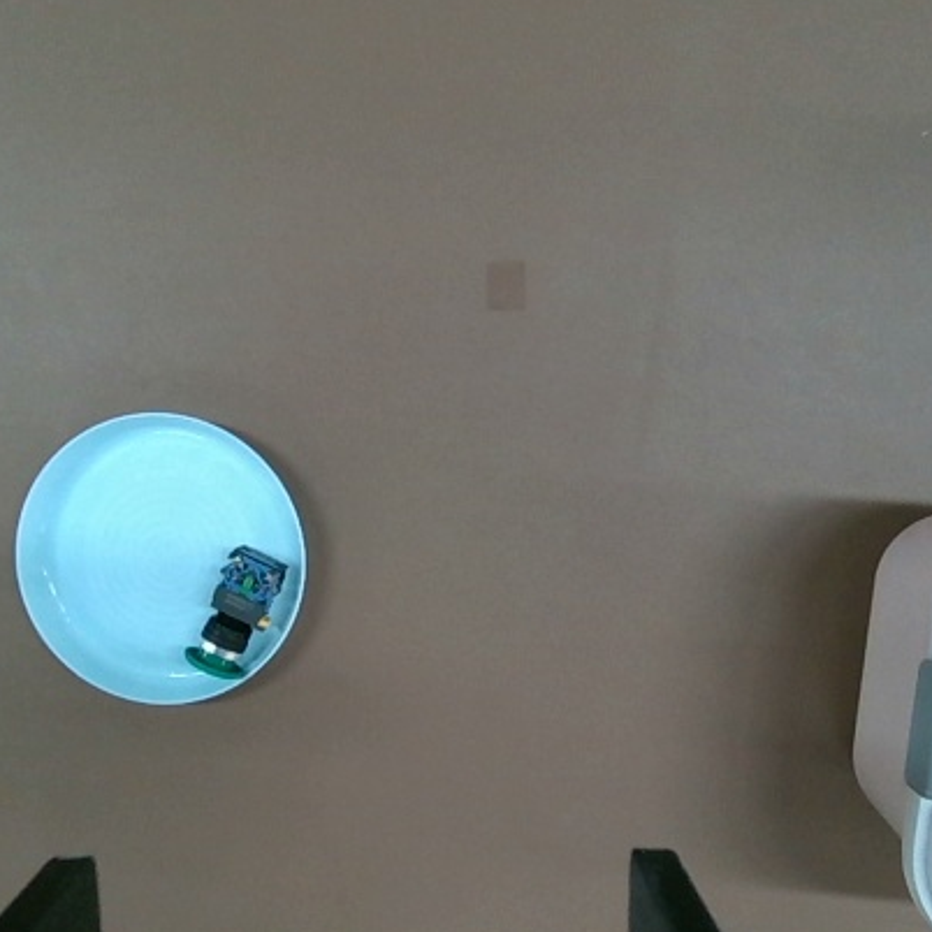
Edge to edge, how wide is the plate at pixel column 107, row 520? approx. 7.3 in
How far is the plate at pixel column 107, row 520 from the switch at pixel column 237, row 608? approx. 4.3 in
